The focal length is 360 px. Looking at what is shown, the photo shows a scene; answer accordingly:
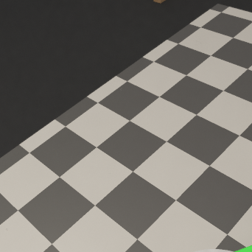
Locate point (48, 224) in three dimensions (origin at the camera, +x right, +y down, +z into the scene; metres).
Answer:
(-0.075, 0.096, 0.338)

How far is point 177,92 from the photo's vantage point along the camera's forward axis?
46.6cm

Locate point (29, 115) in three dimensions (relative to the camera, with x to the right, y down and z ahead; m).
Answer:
(-0.396, -0.044, 1.447)

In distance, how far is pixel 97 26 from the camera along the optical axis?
192.5cm

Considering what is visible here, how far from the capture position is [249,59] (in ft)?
1.65

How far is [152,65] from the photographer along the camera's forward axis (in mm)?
515

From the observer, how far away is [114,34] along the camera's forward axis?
1.84 m

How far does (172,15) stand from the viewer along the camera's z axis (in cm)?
193.0

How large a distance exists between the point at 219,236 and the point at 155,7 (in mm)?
1846

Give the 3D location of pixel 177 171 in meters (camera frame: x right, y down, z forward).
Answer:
(0.054, 0.047, 0.374)

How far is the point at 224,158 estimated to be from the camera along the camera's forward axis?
0.38 meters

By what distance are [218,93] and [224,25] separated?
16.5 centimetres

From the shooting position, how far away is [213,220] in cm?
33.0

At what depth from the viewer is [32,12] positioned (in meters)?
2.12
